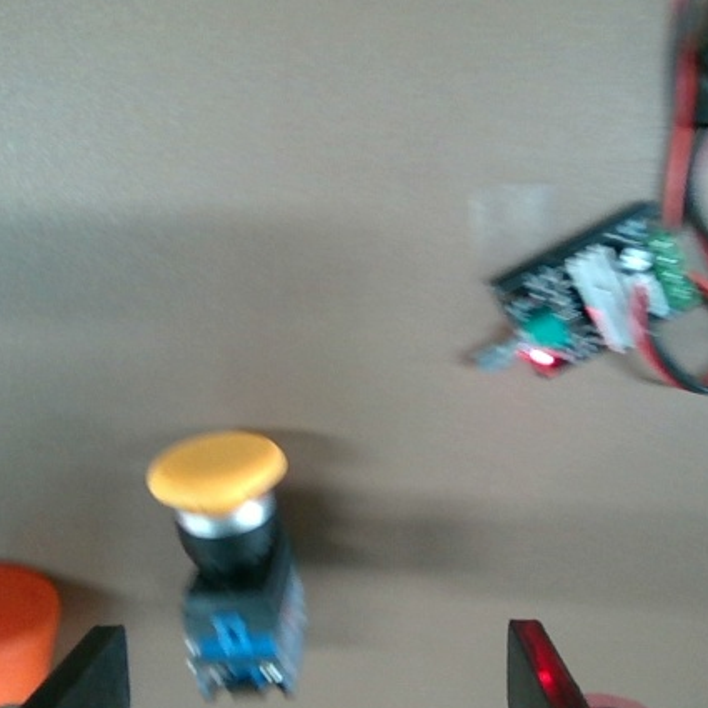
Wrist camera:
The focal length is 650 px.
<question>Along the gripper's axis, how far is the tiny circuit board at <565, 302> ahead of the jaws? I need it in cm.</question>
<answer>That'd be 3.1 cm.</answer>
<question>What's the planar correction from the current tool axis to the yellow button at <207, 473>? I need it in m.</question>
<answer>Go 0.034 m left and 0.037 m up.</answer>
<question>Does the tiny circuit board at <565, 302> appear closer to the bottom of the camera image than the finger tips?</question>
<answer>No.</answer>
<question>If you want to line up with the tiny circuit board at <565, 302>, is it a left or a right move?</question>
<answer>Confirmed: right.</answer>
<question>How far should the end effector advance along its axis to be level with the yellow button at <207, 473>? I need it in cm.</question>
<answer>Approximately 2.5 cm.</answer>
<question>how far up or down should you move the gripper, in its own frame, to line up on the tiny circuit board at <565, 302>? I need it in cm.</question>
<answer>Shift 8.6 cm up.</answer>
